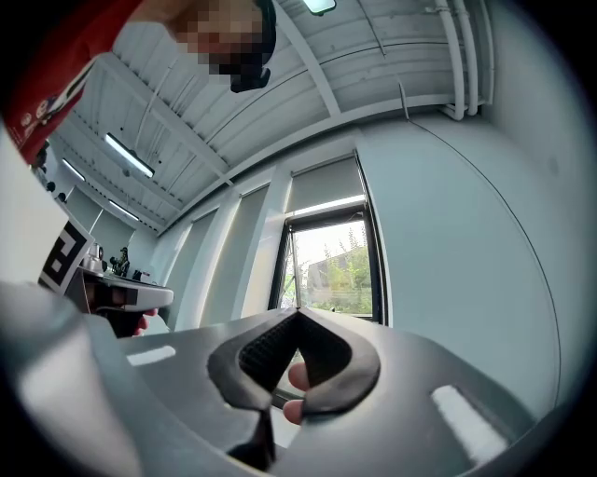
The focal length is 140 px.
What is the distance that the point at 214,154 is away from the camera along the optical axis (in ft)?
5.605

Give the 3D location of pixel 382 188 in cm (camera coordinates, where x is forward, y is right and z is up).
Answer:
(68.4, 46.9, 27.8)

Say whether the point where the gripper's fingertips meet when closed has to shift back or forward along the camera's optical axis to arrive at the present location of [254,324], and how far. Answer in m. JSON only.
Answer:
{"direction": "back", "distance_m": 0.030}

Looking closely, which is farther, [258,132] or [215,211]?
[215,211]

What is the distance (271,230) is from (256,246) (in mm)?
215

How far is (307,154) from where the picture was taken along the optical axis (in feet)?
4.441

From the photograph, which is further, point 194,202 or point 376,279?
point 194,202

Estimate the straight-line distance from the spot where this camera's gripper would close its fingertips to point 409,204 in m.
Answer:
0.749

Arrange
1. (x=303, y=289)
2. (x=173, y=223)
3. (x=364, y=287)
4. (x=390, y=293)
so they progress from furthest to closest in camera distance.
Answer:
(x=173, y=223)
(x=303, y=289)
(x=364, y=287)
(x=390, y=293)

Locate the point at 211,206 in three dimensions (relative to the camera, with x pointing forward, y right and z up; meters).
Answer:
(2.306, -1.553, 0.598)

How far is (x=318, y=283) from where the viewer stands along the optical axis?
1.188 metres

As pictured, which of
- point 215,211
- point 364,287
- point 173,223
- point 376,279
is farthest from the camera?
point 173,223

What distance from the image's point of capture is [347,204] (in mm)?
1046

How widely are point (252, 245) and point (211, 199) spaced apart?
1961 millimetres

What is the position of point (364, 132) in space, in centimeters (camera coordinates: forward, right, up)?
(105.2, 61.7, 98.3)

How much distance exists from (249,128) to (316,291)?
196.4 centimetres

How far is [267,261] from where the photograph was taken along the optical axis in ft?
3.323

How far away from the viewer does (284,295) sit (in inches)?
43.92

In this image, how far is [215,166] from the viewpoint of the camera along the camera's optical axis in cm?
174.5

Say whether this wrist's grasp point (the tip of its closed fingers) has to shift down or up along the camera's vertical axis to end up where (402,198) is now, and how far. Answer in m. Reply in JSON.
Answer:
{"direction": "up", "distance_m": 0.255}

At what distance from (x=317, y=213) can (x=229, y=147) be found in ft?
5.293

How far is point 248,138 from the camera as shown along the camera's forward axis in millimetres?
1533

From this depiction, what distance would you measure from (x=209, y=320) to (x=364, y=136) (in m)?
2.245

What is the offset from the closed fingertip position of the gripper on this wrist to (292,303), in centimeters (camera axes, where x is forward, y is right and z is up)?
(109.0, -3.5, -51.6)

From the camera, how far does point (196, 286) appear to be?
1270 mm

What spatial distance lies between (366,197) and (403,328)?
884 mm

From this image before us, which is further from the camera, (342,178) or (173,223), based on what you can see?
(173,223)
